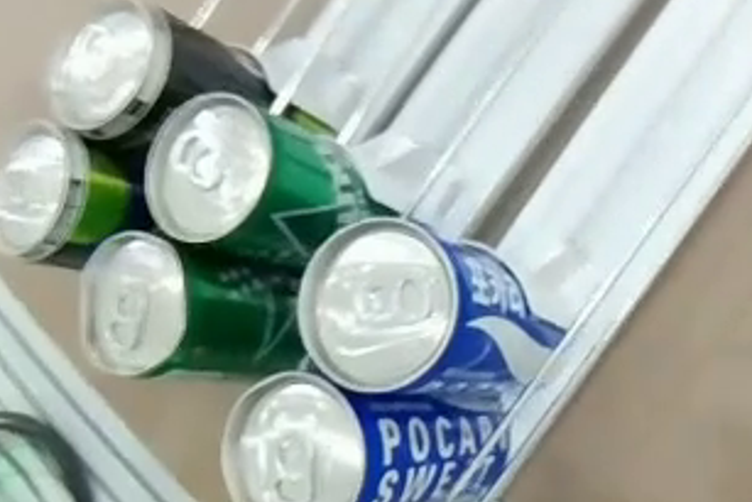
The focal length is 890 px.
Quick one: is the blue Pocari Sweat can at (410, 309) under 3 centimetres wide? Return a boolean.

false

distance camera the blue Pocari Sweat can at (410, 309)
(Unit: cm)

25.5 centimetres

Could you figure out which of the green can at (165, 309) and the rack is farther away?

the rack

